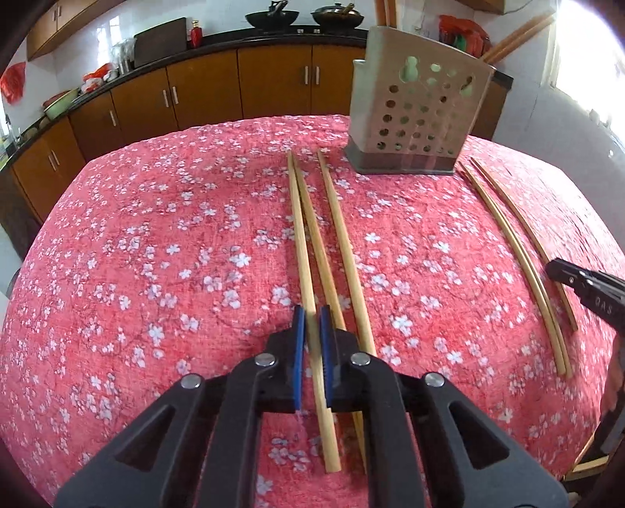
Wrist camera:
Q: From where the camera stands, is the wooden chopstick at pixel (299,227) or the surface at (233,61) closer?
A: the wooden chopstick at pixel (299,227)
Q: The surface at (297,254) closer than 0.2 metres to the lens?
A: yep
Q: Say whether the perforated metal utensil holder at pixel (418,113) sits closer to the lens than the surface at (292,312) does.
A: nope
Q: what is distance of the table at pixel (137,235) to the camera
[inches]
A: 6.3 inches
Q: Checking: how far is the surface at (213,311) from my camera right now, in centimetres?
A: 12.7 centimetres
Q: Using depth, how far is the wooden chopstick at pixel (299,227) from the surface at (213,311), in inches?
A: 3.1 inches
